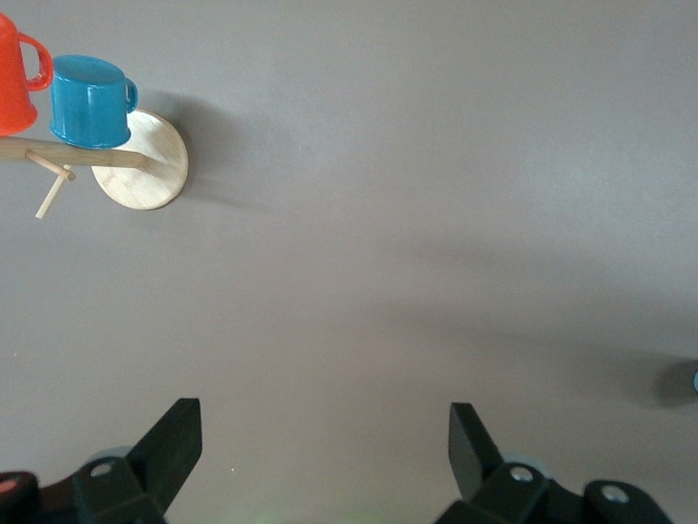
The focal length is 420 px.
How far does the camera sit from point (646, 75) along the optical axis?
1.729 feet

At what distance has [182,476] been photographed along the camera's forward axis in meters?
0.14

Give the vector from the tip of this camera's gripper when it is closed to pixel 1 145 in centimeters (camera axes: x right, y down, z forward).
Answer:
(-28.2, -16.3, 18.5)

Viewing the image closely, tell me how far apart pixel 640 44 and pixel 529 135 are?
0.550 feet

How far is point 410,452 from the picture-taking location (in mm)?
647

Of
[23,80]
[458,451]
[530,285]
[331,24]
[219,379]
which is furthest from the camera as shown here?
[219,379]

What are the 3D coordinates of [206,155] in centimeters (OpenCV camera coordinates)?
(-19.6, -15.0, 56.8)

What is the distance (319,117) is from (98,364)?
1.610ft

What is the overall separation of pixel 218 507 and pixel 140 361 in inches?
10.67

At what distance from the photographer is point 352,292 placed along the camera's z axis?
59.8 cm

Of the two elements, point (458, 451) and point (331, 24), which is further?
point (331, 24)

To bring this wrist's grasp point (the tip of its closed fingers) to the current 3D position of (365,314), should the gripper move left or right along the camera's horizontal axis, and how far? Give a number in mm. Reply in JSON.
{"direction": "right", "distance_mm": 30}

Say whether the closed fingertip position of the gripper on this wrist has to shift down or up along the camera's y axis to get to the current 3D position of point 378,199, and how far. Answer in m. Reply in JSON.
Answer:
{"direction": "up", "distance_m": 0.153}

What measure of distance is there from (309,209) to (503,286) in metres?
0.29

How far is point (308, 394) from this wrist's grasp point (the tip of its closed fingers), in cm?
48.9

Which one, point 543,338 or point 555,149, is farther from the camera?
point 543,338

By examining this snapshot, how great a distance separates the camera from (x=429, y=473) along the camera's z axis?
65.3 cm

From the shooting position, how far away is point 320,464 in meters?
0.66

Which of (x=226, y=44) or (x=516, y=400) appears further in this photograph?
(x=516, y=400)

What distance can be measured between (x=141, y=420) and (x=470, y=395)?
0.51 m

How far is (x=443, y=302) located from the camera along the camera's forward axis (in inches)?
23.49

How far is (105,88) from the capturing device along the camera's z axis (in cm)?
41.1

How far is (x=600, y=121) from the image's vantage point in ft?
1.77

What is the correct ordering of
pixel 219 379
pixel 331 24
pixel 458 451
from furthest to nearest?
pixel 219 379
pixel 331 24
pixel 458 451

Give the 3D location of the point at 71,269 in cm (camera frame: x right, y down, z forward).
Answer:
(-40.7, 0.3, 60.8)

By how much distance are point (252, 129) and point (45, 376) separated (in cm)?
49.5

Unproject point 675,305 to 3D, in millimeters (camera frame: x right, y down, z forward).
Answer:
(451, 54, 585)
